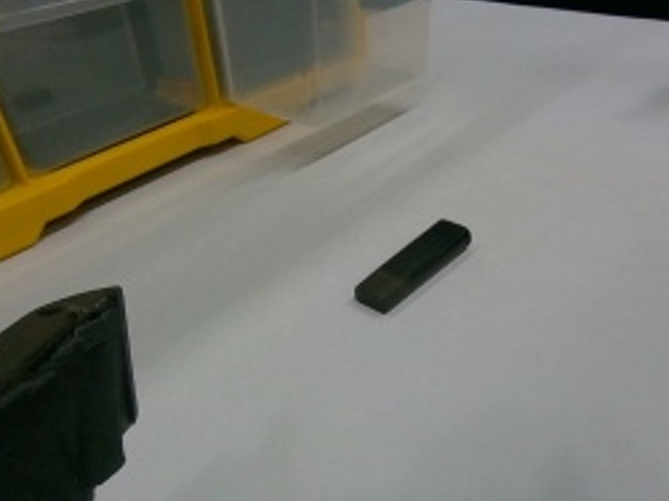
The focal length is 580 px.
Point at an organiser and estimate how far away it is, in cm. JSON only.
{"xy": [321, 43], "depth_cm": 29.2}
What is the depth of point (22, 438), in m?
0.064
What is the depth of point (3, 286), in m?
0.254
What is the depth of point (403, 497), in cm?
16.4
